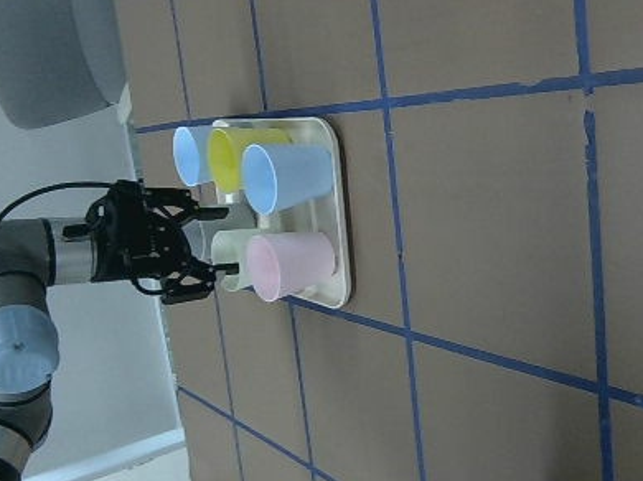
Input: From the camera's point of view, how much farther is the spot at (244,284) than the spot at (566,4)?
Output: 396 millimetres
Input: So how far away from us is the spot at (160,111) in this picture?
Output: 1239 millimetres
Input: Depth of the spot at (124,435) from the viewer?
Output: 2395 millimetres
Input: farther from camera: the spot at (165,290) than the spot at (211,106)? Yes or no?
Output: no
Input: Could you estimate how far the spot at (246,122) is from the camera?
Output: 966 millimetres
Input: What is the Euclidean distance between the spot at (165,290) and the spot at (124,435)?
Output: 1694 millimetres
